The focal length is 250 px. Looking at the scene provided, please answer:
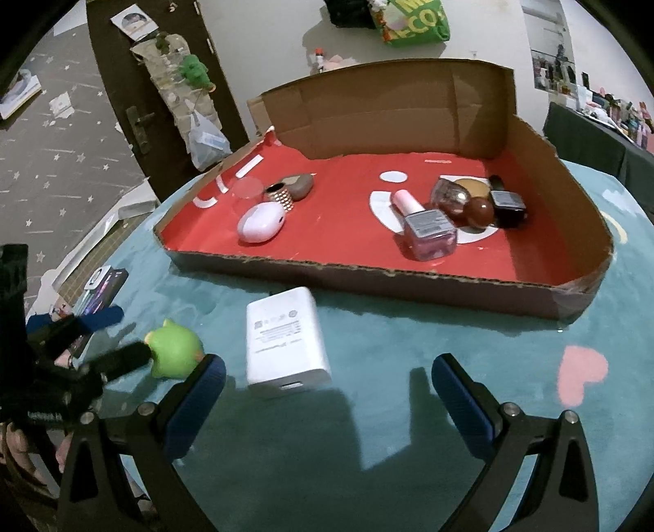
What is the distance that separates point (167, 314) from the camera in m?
0.210

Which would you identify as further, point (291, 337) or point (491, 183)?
point (491, 183)

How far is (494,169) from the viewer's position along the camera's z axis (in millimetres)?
237

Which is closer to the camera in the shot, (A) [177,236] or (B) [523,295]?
(B) [523,295]

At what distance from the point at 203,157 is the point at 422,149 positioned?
1144 mm

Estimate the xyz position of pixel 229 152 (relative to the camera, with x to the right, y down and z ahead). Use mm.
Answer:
(-506, -681, 1098)

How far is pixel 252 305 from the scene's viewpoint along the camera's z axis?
0.512 ft

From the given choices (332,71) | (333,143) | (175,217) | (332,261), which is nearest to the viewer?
(332,261)

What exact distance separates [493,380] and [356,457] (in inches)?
3.24

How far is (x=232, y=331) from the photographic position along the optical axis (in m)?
0.176

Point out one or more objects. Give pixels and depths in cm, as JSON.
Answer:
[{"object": "tray", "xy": [367, 278], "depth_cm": 13.6}, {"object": "pale pink oval case", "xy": [261, 223], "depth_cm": 22.4}, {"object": "charger block", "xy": [286, 340], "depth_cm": 13.2}]

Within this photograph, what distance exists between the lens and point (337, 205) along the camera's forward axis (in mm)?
249

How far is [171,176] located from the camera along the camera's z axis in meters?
0.955

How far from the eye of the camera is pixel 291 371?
4.65 inches

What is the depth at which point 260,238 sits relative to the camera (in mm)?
227

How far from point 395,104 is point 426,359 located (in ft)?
1.013

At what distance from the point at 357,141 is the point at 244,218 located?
0.691 feet

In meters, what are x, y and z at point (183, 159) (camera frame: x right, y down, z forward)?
(-0.729, -0.629, 1.003)
